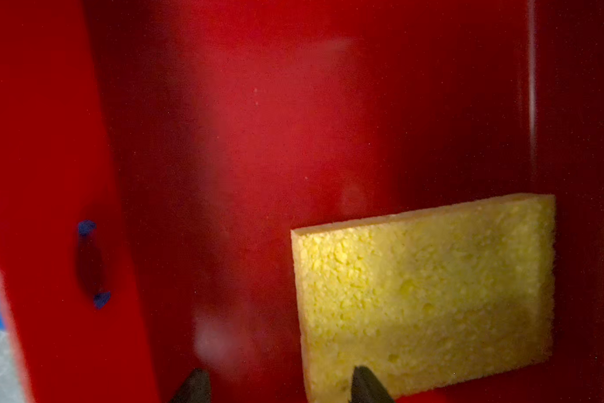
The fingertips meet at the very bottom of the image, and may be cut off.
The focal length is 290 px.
Operator: Do you know how far the fingertips are from the pale sponge at (x=427, y=289)?
Robot: 73 millimeters
